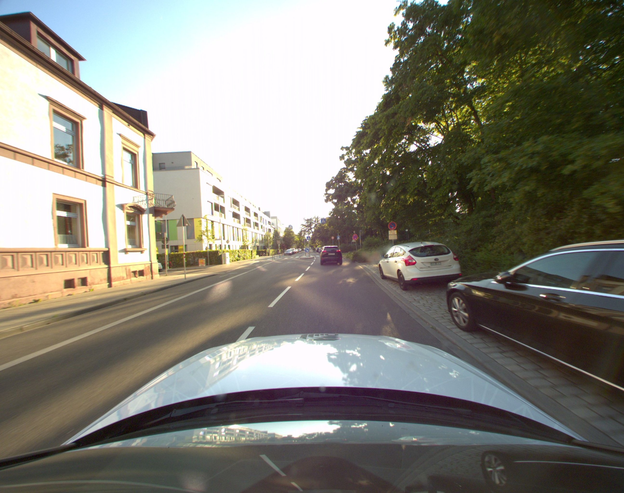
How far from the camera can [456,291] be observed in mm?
4043

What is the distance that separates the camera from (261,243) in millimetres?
75045

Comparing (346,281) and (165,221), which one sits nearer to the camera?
(346,281)

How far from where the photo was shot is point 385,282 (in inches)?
354

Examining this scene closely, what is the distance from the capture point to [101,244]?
11409 millimetres

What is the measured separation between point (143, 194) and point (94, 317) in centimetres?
1074

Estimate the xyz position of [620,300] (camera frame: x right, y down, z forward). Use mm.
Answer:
(2454, 437, 1881)

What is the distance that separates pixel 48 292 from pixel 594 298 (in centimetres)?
1447

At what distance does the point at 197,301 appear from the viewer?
7.26 metres

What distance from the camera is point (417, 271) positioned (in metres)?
6.56

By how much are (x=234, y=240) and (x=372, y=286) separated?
4435 centimetres

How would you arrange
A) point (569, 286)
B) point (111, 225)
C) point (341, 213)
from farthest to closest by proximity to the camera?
1. point (341, 213)
2. point (111, 225)
3. point (569, 286)

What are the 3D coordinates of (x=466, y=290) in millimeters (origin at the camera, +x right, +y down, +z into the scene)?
(2416, 713, 3751)

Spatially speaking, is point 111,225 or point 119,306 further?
point 111,225

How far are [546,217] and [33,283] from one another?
16.6m

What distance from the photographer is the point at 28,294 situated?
8285mm

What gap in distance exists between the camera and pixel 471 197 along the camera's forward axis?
12.9m

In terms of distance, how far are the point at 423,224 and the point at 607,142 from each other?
13952 mm

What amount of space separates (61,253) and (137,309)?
236 inches

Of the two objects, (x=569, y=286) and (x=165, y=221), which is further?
(x=165, y=221)

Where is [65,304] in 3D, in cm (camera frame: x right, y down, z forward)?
(-864, 202, 804)

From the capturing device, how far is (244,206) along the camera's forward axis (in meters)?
59.4

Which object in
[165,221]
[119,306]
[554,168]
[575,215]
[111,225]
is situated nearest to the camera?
[554,168]
